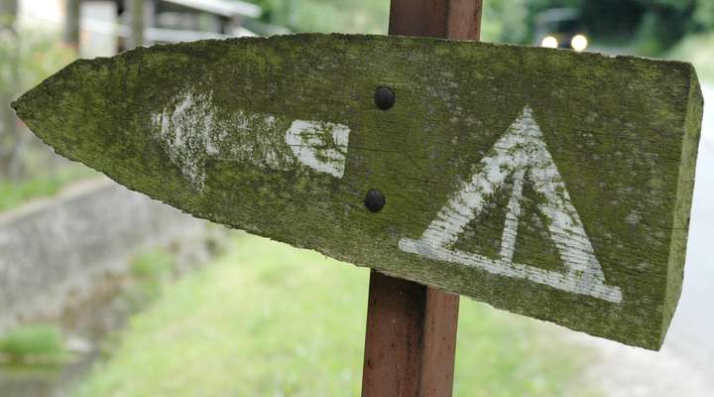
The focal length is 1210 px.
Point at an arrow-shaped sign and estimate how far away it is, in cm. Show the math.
Location: (420, 159)
Edges: (19, 99), (688, 208)
Size in pixels = sqrt((688 - 19)^2 + (208 - 99)^2) = 678 px
Real size ≈ 43.0 cm
Depth = focal length * real size / size in pixels = 1210 * 43.0 / 678 = 76.7 cm
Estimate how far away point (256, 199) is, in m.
0.849
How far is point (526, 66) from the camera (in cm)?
72.9
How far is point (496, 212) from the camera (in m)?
0.742
